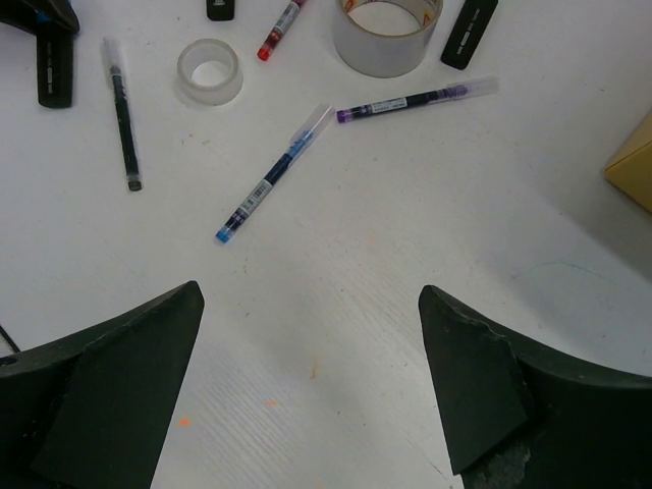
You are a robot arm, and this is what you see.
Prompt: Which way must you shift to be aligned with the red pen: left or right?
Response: Left.

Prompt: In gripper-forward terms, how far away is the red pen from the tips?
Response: About 283 millimetres.

